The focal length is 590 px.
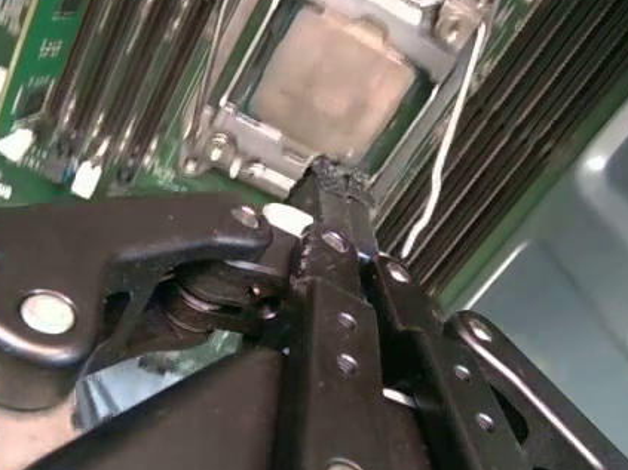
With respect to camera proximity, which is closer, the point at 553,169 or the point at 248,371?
the point at 248,371

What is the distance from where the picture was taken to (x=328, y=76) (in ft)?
0.61

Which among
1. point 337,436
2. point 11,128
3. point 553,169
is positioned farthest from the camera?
point 553,169

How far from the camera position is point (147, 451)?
0.06m

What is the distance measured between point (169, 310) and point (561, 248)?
0.15 m

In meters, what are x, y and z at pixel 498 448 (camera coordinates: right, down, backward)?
(0.025, 0.029, -0.080)

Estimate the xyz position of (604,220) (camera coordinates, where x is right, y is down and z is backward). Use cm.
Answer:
(9.3, -0.5, -19.2)

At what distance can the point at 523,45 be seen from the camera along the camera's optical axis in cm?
19.1

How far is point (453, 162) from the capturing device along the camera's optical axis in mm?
210

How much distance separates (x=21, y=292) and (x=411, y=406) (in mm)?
59

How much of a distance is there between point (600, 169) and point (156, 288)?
165 mm

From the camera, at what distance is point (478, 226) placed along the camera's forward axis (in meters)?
0.22

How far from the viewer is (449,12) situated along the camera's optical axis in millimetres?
181

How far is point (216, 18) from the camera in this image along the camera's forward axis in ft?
0.59

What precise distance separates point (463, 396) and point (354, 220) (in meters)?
0.06

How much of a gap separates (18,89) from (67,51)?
0.078 feet

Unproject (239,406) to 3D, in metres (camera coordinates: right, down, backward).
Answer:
(-0.009, 0.022, -0.074)

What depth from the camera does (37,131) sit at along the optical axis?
186 mm

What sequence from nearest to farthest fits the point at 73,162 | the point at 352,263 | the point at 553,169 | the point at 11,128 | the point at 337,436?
the point at 337,436 → the point at 352,263 → the point at 11,128 → the point at 73,162 → the point at 553,169

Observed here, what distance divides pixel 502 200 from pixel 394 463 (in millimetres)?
158

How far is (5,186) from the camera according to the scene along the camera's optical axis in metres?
0.21

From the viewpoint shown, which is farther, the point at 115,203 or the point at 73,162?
the point at 73,162

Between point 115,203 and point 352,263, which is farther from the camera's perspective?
point 352,263
